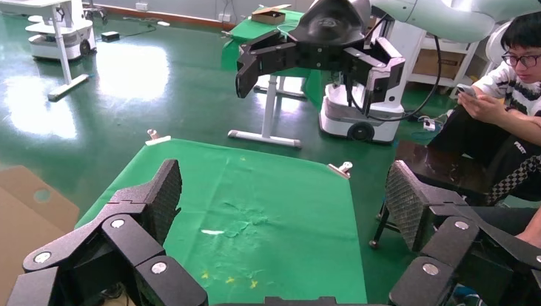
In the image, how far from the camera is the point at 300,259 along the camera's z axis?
0.643 meters

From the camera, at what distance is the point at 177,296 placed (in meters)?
0.076

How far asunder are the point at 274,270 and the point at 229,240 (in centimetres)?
11.6

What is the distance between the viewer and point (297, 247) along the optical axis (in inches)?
26.26

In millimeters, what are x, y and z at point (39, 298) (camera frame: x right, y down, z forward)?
(-55, 35, 75)

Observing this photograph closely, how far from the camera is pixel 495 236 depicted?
0.340ft

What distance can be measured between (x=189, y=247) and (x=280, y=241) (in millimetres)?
189

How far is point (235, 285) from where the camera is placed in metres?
0.582

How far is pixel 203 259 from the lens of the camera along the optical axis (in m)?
0.624

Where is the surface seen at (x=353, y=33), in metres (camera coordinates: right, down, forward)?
(0.089, -0.129, 0.347)

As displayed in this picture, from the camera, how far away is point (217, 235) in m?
0.678

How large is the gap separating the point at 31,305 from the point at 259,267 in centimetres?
57.8

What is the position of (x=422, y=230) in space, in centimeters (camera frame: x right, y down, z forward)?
(5.8, 3.0, 12.3)

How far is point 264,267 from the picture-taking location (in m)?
0.621

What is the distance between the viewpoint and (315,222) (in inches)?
28.89
